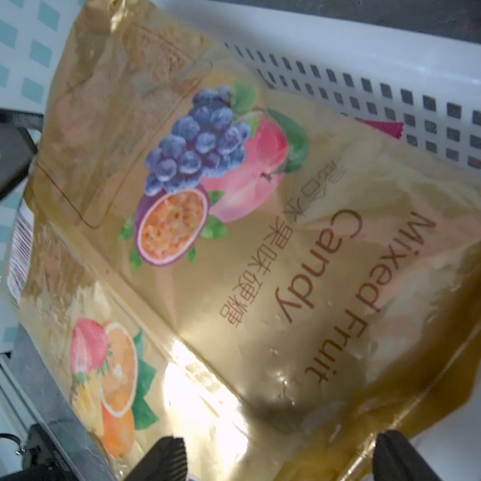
How far should I advance the hand so its fingertips are level with the fruit-printed bag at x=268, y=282?
=> roughly 34 millimetres
How far is the fruit-printed bag laterally from where the fingertips are?
=> left by 4 millimetres
Up or down, going by the wrist camera, to point the end effector at the fruit-printed bag?
=> up
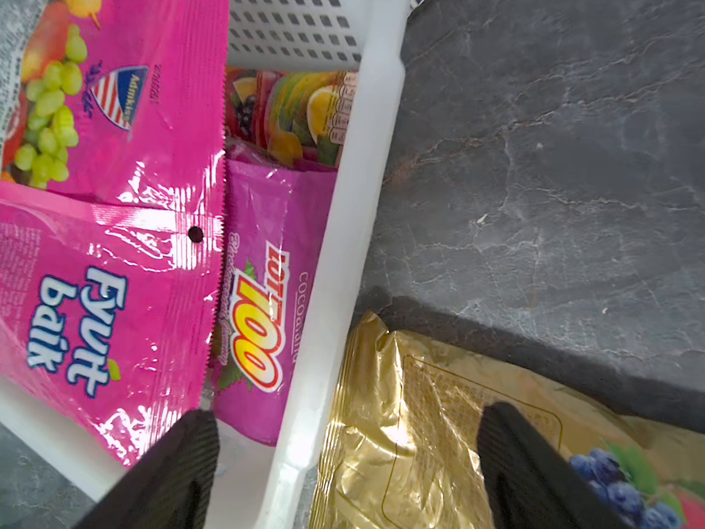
How far should I advance the hand so its fingertips are level with the fruit-printed bag at x=68, y=290?
=> roughly 86 millimetres
How far is the fruit-printed bag at x=68, y=290 laterally from where the fingertips are?
=> left by 136 millimetres
Up or down, going by the wrist camera, to point the end effector at the magenta bag at x=278, y=200?
=> up
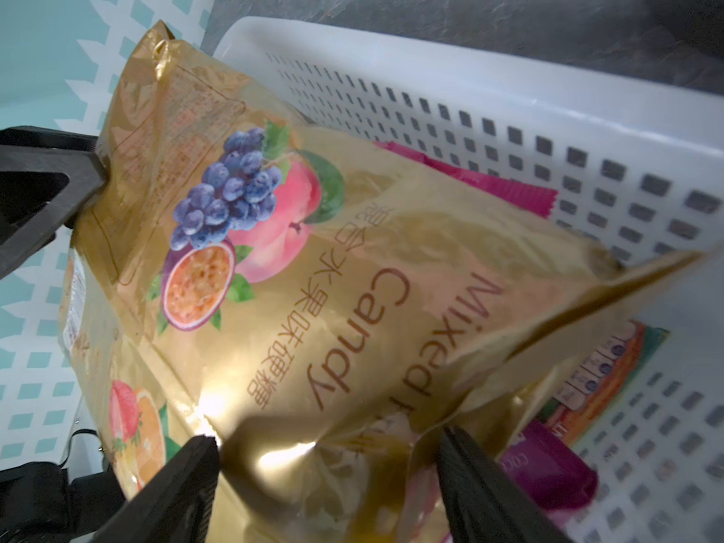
How far should I advance the hand so its fingertips are level with the white basket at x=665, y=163?
=> roughly 26 millimetres
How far is the fruit-printed bag at x=322, y=298 laterally from where the fingertips are?
=> left by 2 millimetres
Up or down, going by the wrist camera, to point the end effector at the white basket?
=> up
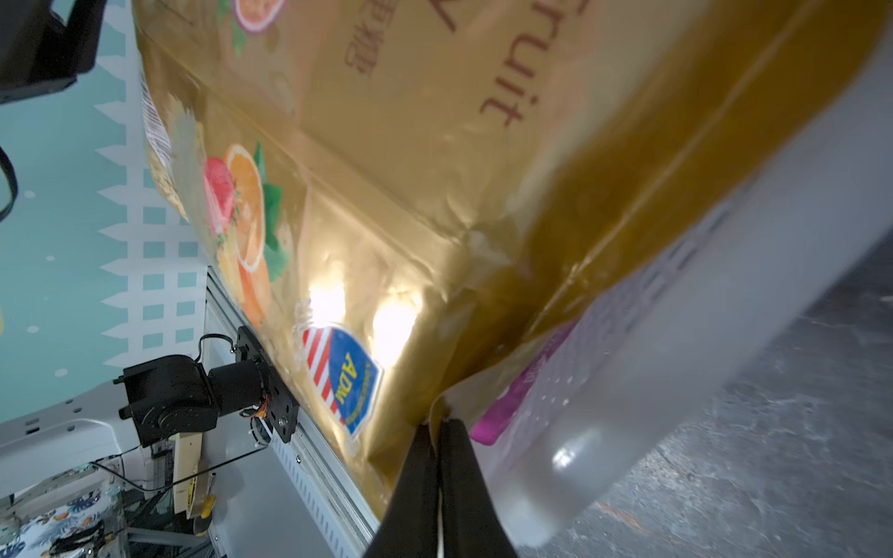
Up or down, going by the wrist camera, to point the end effector at the fruit-printed bag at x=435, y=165?
=> up
